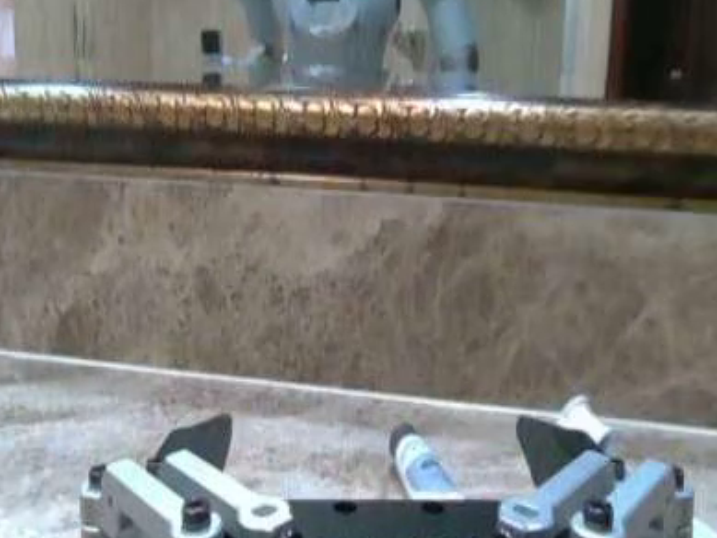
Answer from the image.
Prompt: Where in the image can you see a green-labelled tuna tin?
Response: I can't spot any green-labelled tuna tin.

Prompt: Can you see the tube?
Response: Yes.

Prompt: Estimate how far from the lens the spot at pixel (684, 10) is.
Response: I'd estimate 137 cm.

